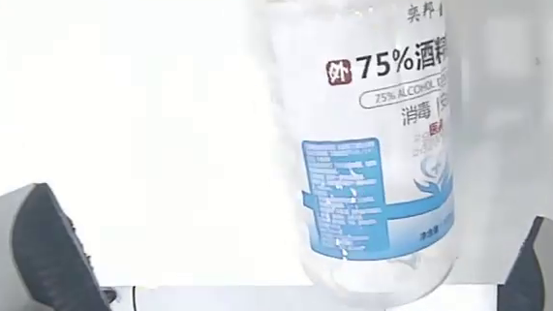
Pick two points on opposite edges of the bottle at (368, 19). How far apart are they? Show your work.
Physical size: about 5.8 cm
Opposite edges: (260, 43), (443, 4)
Size in the image = sqrt((443 - 260)^2 + (43 - 4)^2) = 187 px
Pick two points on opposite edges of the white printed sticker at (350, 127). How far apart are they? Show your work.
Physical size: about 5.4 cm
Opposite edges: (287, 138), (448, 111)
Size in the image = sqrt((448 - 287)^2 + (138 - 111)^2) = 163 px
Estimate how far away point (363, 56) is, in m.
0.137
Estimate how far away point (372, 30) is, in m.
0.134
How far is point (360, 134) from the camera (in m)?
0.147
